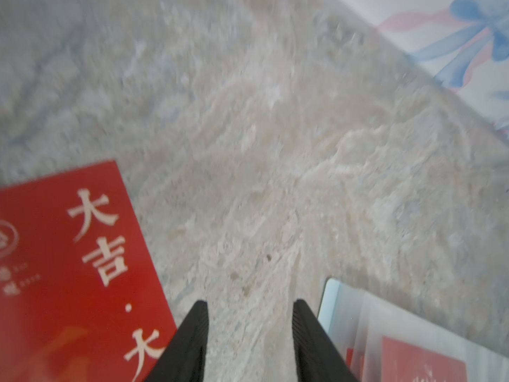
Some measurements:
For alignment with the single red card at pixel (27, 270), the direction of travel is left.
